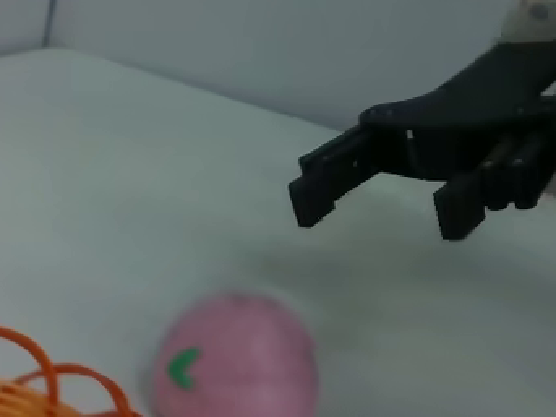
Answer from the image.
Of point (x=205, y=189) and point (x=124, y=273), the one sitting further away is point (x=205, y=189).
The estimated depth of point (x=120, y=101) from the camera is 791 mm.
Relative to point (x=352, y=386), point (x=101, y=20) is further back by 448 mm.
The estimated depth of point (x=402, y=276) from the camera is 583 mm.
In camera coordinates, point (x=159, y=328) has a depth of 452 mm.
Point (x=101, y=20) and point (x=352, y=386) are 549 mm apart.
